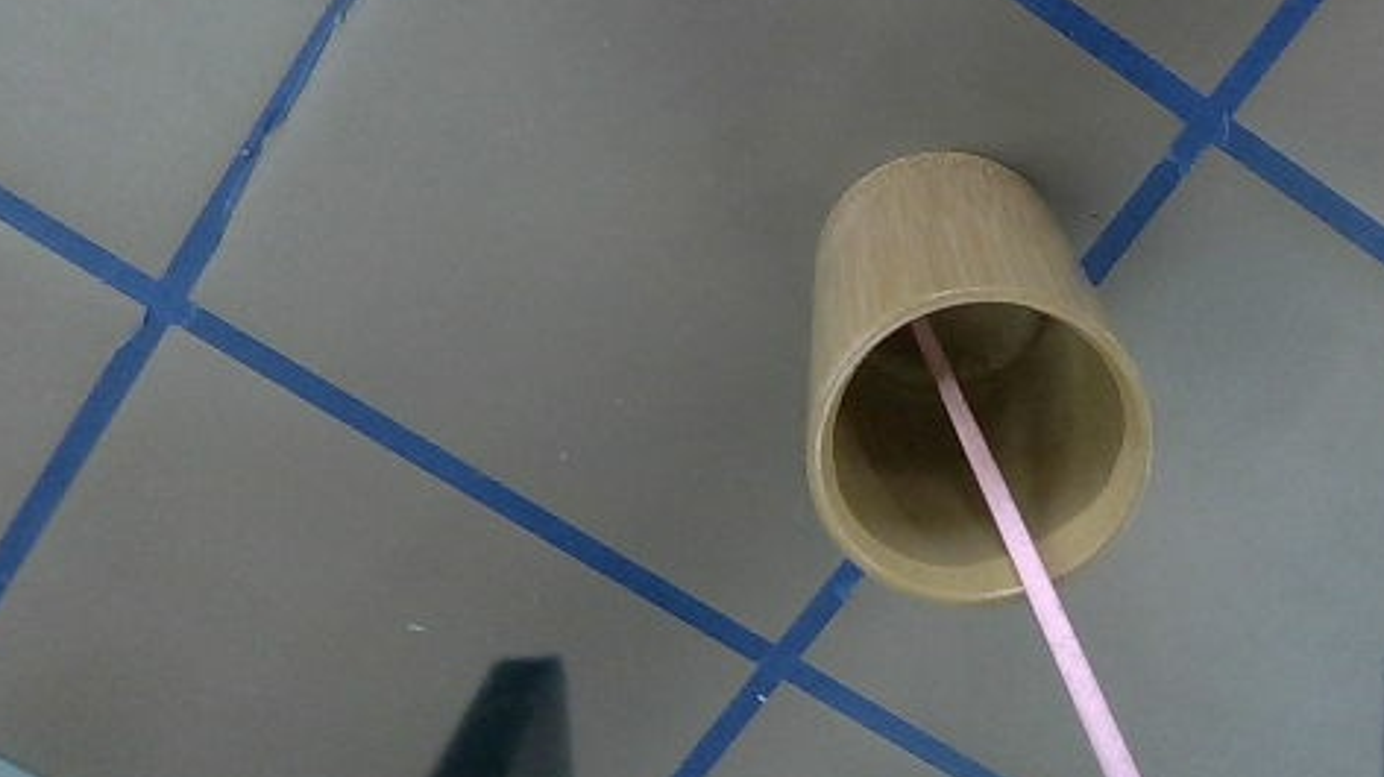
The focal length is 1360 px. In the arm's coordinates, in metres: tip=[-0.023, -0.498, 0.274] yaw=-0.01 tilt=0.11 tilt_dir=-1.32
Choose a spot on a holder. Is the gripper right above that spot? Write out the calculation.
Holder: at (922, 233)
Going straight down, the gripper lands at: (900, 289)
Error right in the picture ≈ 0.007 m
Error up in the picture ≈ 0.005 m
Picture right, in the arm's axes = (cos(yaw), sin(yaw)) = (cos(-0.01), sin(-0.01)) = (1.000, -0.010)
Picture up, in the arm's axes = (-sin(yaw), cos(yaw)) = (0.010, 1.000)
Move = error right * picture right + error up * picture up = 0.007 * (1.000, -0.010) + 0.005 * (0.010, 1.000) = (0.007, 0.005) m
Goal = tip + move = (-0.023, -0.498) + (0.007, 0.005) = (-0.016, -0.493) m
Distance to move = sqrt(0.007^2 + 0.005^2) = 0.009 m
Lined up (within 0.02 m)? 0.009 < 0.02, so yes
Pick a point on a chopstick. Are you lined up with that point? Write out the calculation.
Chopstick: at (1077, 675)
Going straight down, the gripper lands at: (900, 289)
Error right in the picture ≈ 0.035 m
Error up in the picture ≈ -0.078 m
Picture right, in the arm's axes = (cos(yaw), sin(yaw)) = (cos(-0.01), sin(-0.01)) = (1.000, -0.010)
Picture up, in the arm's axes = (-sin(yaw), cos(yaw)) = (0.010, 1.000)
Move = error right * picture right + error up * picture up = 0.035 * (1.000, -0.010) + (-0.078) * (0.010, 1.000) = (0.034, -0.078) m
Goal = tip + move = (-0.023, -0.498) + (0.034, -0.078) = (0.011, -0.576) m
Distance to move = sqrt(0.034^2 + (-0.078)^2) = 0.085 m
Lined up (within 0.02 m)? 0.085 >= 0.02, so no
